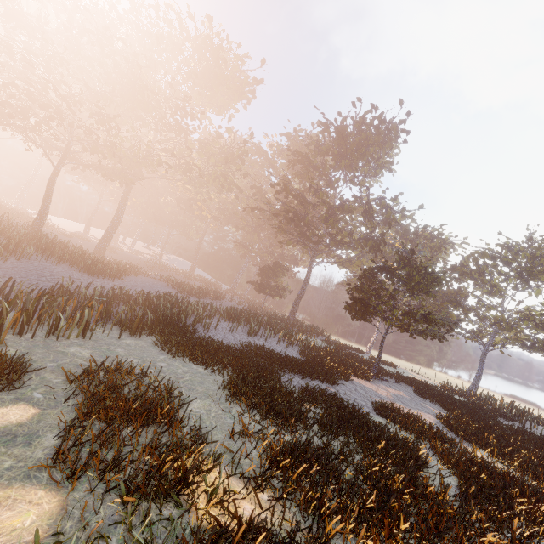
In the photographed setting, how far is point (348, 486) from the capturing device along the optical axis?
4902 millimetres

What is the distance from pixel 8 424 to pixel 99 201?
61.7 meters

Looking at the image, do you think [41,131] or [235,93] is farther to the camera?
[235,93]

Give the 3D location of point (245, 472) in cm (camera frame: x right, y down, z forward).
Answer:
(-46, 348, 472)

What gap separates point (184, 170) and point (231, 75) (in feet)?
52.0

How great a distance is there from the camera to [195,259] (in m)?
61.6

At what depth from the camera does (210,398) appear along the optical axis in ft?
24.8

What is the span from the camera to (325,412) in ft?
27.7

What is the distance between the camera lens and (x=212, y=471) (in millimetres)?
4789

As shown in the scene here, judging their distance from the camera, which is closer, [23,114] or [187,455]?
[187,455]

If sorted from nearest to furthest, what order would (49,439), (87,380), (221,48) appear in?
(49,439) < (87,380) < (221,48)

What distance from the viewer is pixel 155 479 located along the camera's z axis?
13.8ft

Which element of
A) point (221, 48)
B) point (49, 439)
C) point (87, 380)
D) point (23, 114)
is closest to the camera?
point (49, 439)

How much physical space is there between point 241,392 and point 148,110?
1282 inches

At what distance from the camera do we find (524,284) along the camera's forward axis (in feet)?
94.9

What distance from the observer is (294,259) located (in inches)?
2186

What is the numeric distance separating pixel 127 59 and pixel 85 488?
107ft

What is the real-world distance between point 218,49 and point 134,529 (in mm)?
44103

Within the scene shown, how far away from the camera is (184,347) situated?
1083 cm

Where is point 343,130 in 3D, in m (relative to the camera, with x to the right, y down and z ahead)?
(8.53, -16.81, 32.31)

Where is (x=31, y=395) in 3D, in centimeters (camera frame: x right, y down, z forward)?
(-462, 238, 523)

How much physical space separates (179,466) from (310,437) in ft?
11.0
